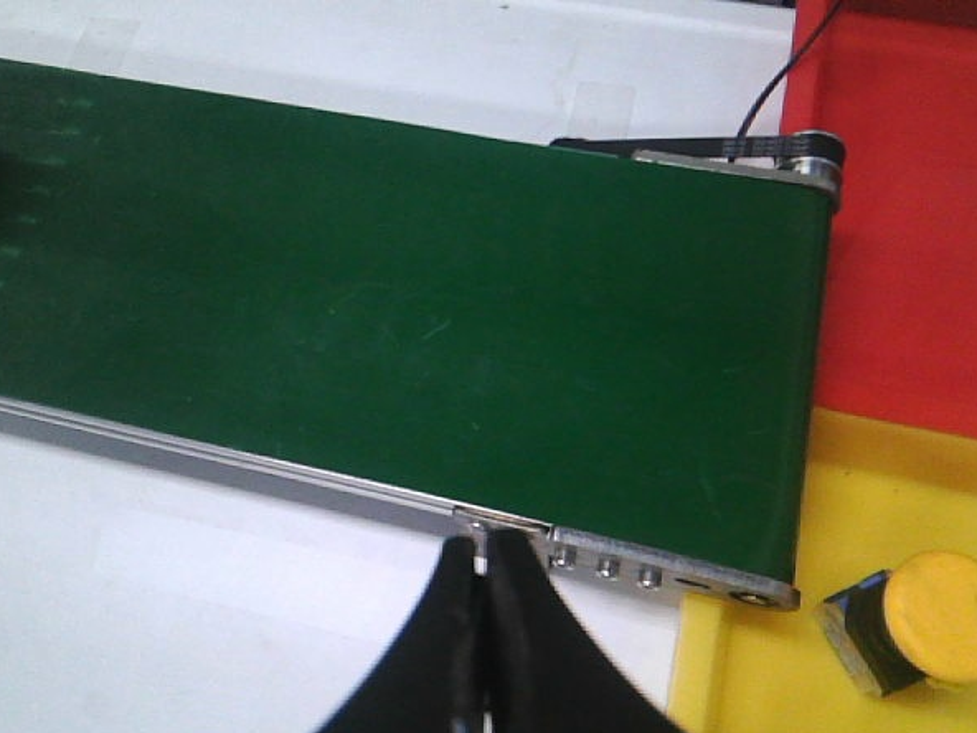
Question: where's the red tray located at column 929, row 217 from the tool tip, lateral vertical and depth
Answer: 0.204 metres to the right, 0.007 metres up, 0.284 metres forward

Question: Is the yellow button located at column 929, row 619 at a distance of less than 0.3 metres from the tips of the gripper fingers?
Answer: Yes

Question: Figure out the distance from the fingertips to the yellow tray located at column 748, row 695.
Answer: 0.231 metres

